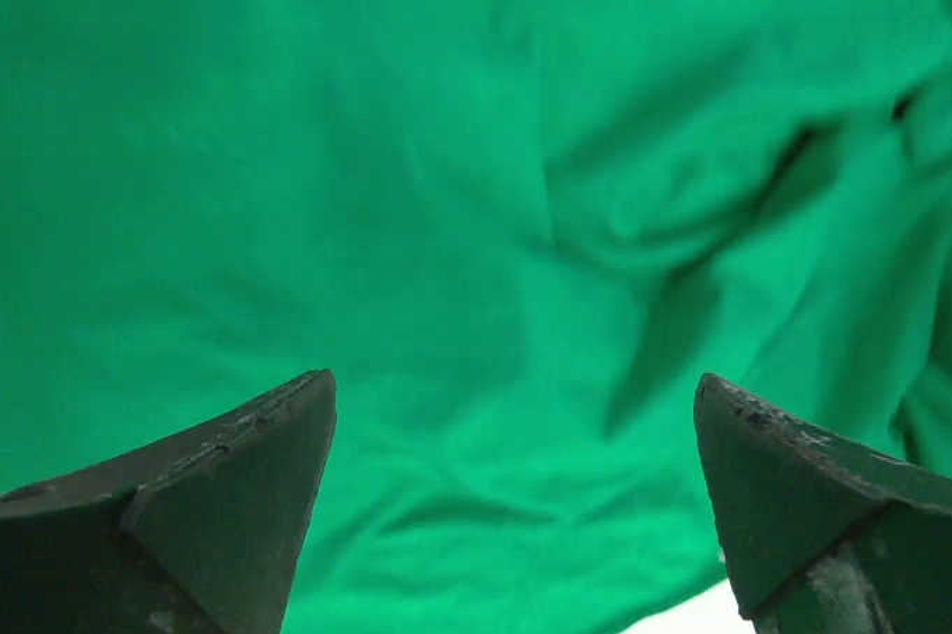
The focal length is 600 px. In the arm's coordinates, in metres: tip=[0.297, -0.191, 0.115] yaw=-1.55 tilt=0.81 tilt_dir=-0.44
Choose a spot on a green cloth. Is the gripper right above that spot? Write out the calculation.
Green cloth: at (524, 190)
Going straight down, the gripper lands at: (404, 317)
Offset right in the image ~ 0.050 m
Offset up in the image ~ 0.050 m
Image right, in the arm's axes = (cos(yaw), sin(yaw)) = (cos(-1.55), sin(-1.55)) = (0.021, -1.000)
Image up, in the arm's axes = (-sin(yaw), cos(yaw)) = (1.000, 0.021)
Move = offset right * image right + offset up * image up = 0.050 * (0.021, -1.000) + 0.050 * (1.000, 0.021) = (0.051, -0.049) m
Goal = tip + move = (0.297, -0.191) + (0.051, -0.049) = (0.348, -0.240) m
Length of the move = sqrt(0.051**2 + (-0.049)**2) = 0.071 m
Lined up (within 0.02 m)? 0.071 >= 0.02, so no
